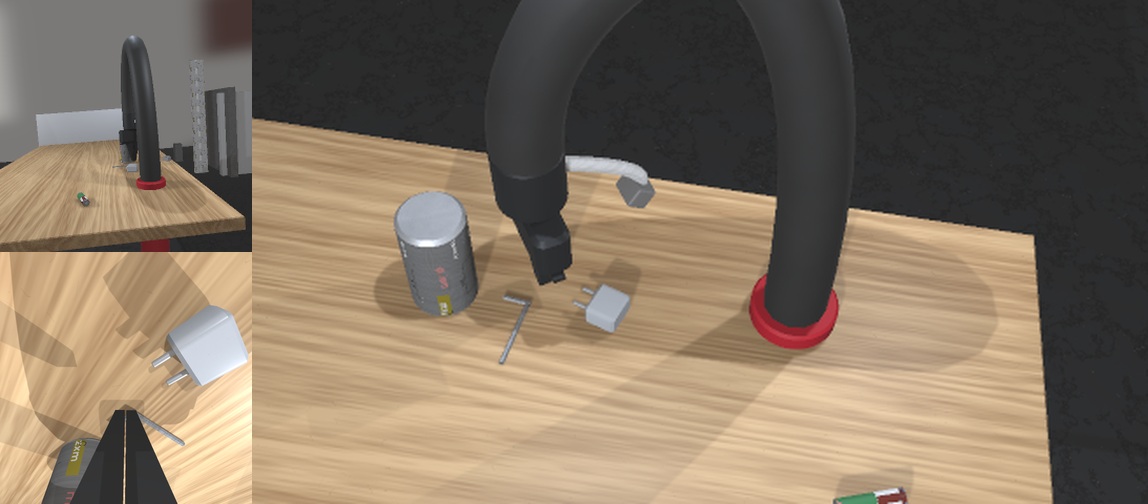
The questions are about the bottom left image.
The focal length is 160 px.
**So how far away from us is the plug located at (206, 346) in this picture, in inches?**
approx. 3.5 inches

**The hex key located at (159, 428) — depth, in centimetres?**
approx. 16.1 centimetres

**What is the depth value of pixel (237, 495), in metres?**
approx. 0.255 metres

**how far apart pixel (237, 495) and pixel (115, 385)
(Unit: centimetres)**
approx. 27.9 centimetres

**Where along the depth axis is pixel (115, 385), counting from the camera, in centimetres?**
approx. 13.6 centimetres

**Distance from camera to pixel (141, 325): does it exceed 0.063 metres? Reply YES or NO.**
YES

